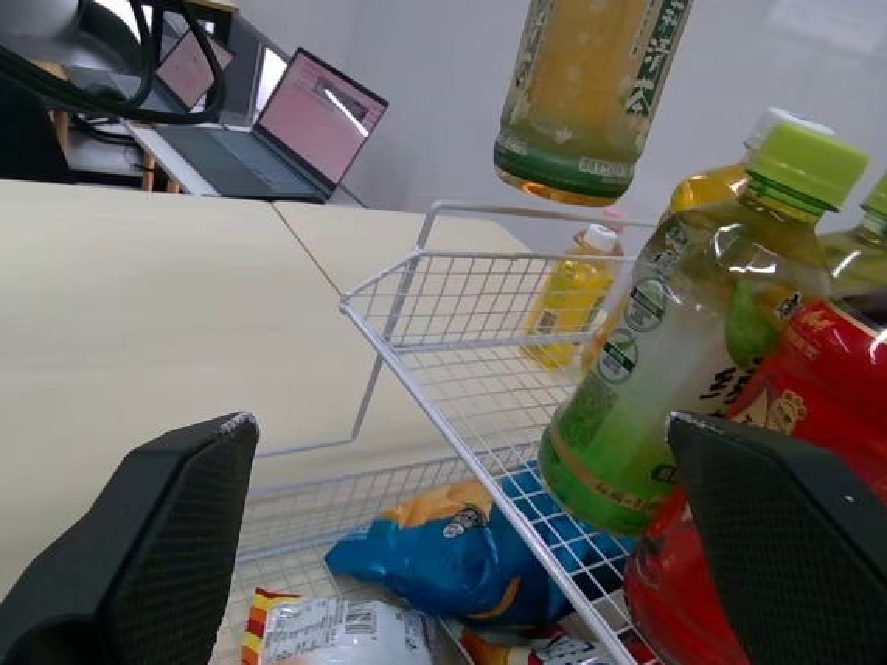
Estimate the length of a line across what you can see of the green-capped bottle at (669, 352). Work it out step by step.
Real span ≈ 16.4 cm
Edge pixels: (558, 496), (835, 139)
Span in pixels = √((835 - 558)² + (496 - 139)²) = 452 px
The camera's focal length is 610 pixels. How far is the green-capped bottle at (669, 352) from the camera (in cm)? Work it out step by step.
Distance from the camera = focal length · real span / span in pixels = 610 · 16.4 / 452 = 22.1 cm
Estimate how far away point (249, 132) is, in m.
1.387
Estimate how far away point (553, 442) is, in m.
0.269
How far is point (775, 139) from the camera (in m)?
0.200
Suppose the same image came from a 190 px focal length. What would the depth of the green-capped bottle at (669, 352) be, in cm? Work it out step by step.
Distance from the camera = focal length · real span / span in pixels = 190 · 16.4 / 452 = 6.9 cm
